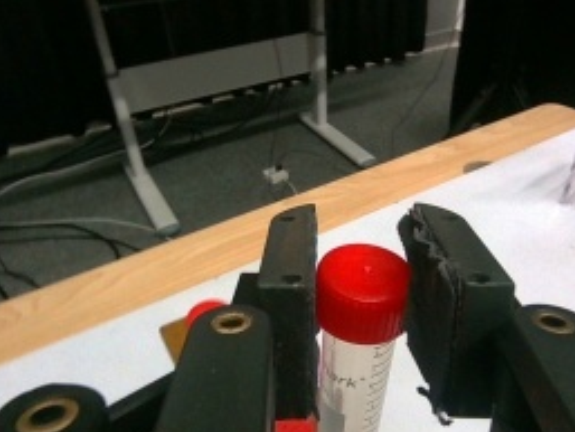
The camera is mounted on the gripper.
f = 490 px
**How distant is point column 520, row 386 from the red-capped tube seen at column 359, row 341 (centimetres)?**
3.4 centimetres or so.

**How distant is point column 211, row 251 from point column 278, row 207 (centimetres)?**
9.6 centimetres or so.

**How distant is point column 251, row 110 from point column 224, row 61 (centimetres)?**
46.6 centimetres or so.

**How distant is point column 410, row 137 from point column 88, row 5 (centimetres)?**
120.5 centimetres or so.

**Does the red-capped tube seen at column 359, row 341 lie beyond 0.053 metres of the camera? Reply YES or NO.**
YES

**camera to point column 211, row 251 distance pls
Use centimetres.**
Roughly 48.4 centimetres.

